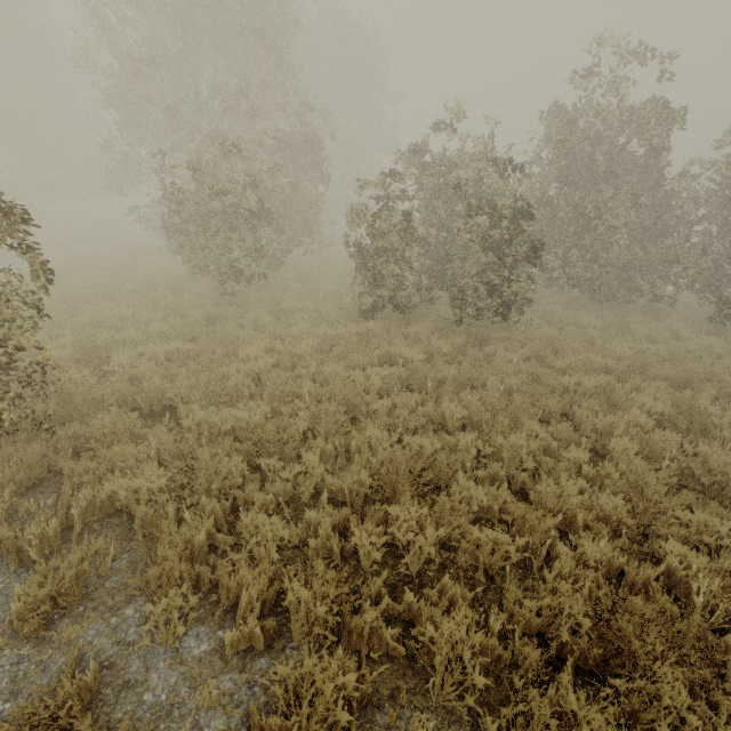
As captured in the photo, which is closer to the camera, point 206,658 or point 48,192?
point 206,658

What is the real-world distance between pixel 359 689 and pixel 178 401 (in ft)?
16.3

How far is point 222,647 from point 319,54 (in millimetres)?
32151

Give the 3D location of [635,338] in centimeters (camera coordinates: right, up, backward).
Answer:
(800, 79, -1082)

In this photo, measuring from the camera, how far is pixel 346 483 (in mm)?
4617

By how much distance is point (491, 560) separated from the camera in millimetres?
3967

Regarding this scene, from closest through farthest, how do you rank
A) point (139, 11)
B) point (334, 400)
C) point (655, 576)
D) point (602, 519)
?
1. point (655, 576)
2. point (602, 519)
3. point (334, 400)
4. point (139, 11)

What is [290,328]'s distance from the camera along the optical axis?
9.27 m

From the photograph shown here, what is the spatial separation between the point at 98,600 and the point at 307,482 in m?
2.20

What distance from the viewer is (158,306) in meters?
10.2

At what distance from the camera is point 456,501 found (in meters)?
4.30

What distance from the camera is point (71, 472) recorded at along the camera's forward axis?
4.48 meters

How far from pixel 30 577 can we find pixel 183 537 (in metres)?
1.25

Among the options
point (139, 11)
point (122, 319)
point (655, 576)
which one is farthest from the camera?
point (139, 11)

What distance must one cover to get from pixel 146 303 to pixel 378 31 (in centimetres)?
2824

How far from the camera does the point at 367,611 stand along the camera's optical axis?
320cm

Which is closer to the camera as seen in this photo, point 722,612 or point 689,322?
point 722,612

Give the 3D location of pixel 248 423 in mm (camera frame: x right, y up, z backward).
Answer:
(-1808, -891, -5645)

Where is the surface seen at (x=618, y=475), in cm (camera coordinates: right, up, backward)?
(350, -153, -506)

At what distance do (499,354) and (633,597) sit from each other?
17.4ft

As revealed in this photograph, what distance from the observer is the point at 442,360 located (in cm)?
853

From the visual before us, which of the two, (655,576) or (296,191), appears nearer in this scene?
(655,576)

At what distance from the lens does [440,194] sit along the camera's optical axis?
9820 millimetres
